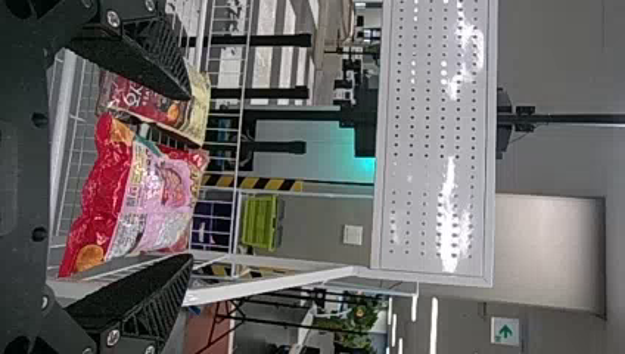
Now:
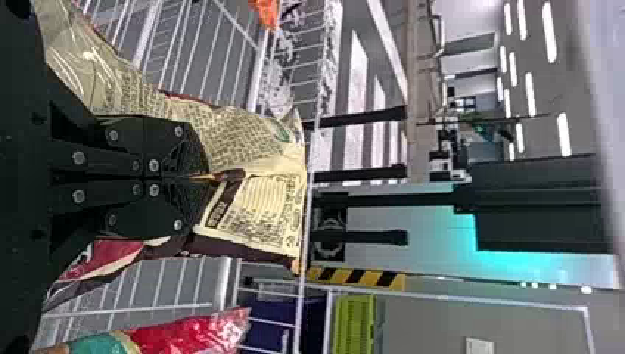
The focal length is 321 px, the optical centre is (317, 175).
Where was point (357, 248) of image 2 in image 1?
[263, 157]
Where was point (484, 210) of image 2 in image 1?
[362, 124]
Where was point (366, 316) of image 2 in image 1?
[269, 211]
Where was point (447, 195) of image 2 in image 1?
[336, 112]
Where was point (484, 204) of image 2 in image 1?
[360, 120]
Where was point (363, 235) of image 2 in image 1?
[268, 145]
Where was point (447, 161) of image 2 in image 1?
[349, 91]
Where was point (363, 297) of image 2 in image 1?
[267, 197]
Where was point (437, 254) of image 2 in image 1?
[328, 164]
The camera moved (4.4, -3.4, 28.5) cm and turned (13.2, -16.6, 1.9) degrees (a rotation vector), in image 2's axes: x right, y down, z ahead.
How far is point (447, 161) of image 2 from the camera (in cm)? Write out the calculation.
In image 1: (349, 91)
Lens distortion: small
With the camera's turn undone = (349, 91) rotated by (-13.2, 16.6, -1.9) degrees = (444, 161)
Shift in x = 444 - 447 = -3 px, too small to triangulate
Estimated depth: about 892.3 cm
